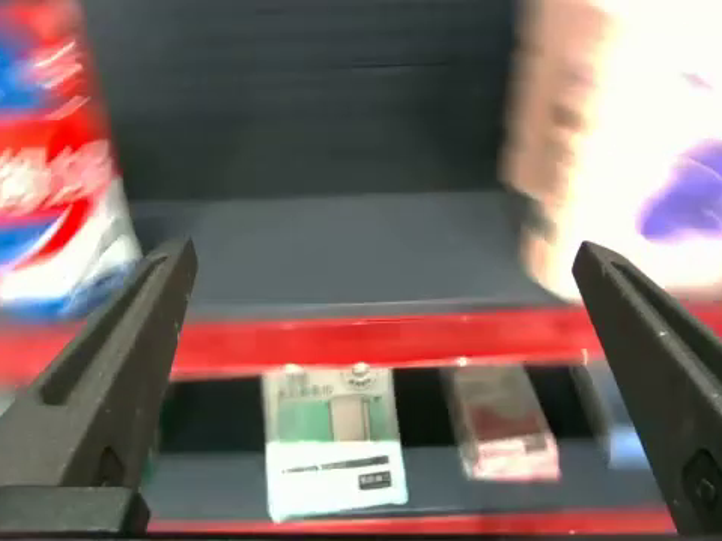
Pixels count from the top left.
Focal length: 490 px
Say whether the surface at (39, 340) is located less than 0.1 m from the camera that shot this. no
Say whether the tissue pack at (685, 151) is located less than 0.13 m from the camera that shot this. no
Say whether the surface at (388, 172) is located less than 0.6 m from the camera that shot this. yes
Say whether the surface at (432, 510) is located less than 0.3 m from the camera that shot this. no
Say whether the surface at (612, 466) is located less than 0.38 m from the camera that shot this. no
